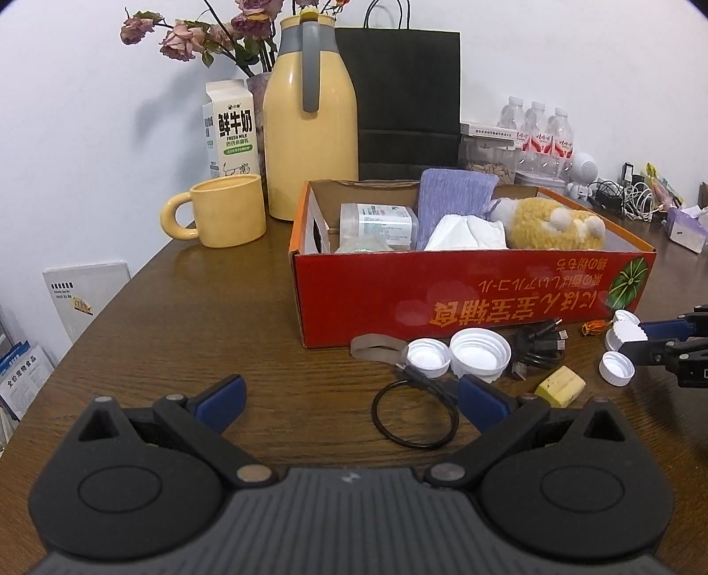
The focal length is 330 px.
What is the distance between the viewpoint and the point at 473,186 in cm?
31.8

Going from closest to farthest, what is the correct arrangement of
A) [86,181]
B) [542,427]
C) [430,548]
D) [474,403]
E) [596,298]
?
[430,548] → [542,427] → [474,403] → [596,298] → [86,181]

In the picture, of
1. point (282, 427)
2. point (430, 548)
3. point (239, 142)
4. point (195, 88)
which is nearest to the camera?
point (430, 548)

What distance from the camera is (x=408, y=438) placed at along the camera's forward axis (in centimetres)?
16.2

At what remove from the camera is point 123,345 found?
0.225 m

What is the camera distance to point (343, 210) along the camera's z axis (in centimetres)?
35.2

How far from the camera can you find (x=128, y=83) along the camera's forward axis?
522mm

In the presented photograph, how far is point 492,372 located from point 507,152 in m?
0.496

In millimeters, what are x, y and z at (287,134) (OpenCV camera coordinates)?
(-85, -214, 397)

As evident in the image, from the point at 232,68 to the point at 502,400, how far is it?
0.740m

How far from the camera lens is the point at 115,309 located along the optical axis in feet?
0.893

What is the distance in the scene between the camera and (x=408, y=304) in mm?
208

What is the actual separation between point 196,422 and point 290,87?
420 millimetres

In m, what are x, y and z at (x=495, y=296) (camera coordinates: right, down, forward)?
(0.098, 0.000, 0.211)

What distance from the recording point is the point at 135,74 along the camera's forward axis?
20.24 inches

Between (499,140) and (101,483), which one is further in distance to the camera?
(499,140)

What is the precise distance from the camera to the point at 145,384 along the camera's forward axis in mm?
191

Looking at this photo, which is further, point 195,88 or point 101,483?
point 195,88

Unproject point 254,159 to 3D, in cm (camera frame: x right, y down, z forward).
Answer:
(-16.4, -22.9, 50.8)

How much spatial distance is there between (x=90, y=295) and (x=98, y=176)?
38.5 centimetres

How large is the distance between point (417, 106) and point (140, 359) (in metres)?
0.552

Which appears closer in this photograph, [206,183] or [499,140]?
[206,183]

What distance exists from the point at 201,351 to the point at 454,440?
0.181 m
